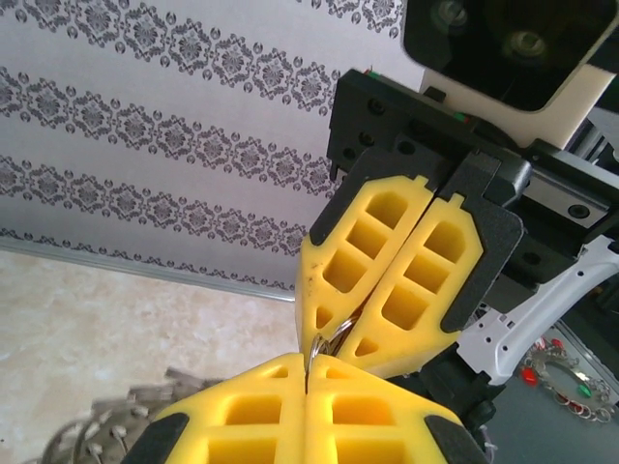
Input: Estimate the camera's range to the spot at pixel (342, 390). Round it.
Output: 0.07 m
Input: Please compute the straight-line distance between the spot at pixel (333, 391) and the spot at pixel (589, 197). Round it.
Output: 0.11 m
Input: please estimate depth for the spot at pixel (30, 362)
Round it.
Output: 0.43 m
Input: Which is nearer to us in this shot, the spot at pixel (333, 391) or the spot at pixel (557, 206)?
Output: the spot at pixel (333, 391)
